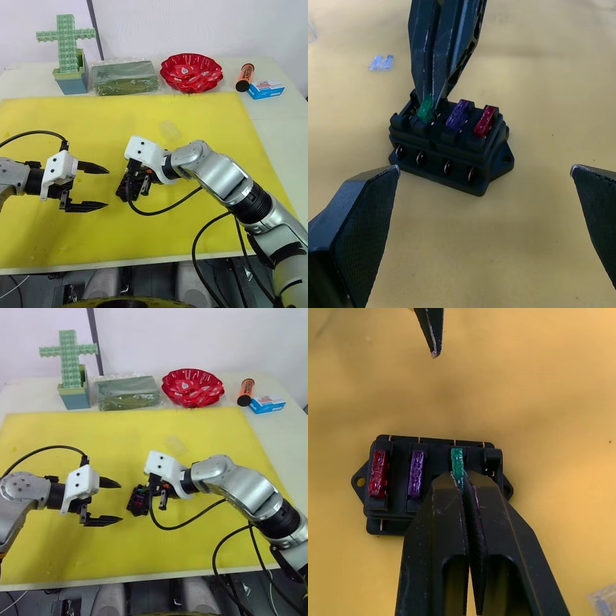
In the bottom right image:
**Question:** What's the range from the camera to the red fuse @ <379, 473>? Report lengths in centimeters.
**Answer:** 11.3cm

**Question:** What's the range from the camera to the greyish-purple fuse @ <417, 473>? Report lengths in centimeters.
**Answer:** 11.6cm

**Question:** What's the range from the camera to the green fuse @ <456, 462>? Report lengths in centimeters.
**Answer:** 10.7cm

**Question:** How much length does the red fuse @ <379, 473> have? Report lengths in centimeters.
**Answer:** 2.2cm

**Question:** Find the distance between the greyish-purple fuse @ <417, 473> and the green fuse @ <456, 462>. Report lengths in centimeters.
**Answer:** 2.0cm

